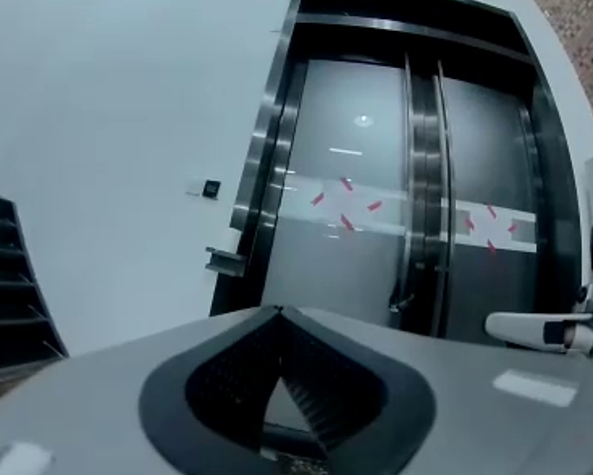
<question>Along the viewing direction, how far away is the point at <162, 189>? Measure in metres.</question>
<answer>1.19</answer>
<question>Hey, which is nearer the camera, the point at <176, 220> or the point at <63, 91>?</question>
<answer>point at <176, 220></answer>
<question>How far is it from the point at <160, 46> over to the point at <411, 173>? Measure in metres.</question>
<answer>2.01</answer>
